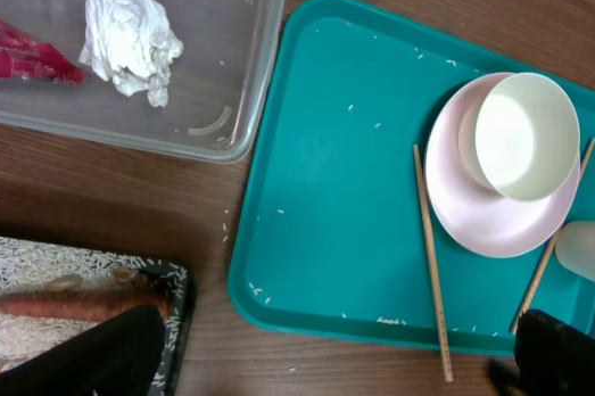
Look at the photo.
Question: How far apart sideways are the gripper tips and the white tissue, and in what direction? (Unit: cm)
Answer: Left 14.6 centimetres.

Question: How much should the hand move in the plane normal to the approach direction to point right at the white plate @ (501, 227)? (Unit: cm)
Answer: Right 17.0 centimetres and down 13.4 centimetres.

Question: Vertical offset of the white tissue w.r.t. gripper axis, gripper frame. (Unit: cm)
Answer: Up 4.9 centimetres.

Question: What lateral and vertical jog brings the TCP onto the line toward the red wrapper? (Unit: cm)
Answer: Left 22.1 centimetres and up 4.6 centimetres.

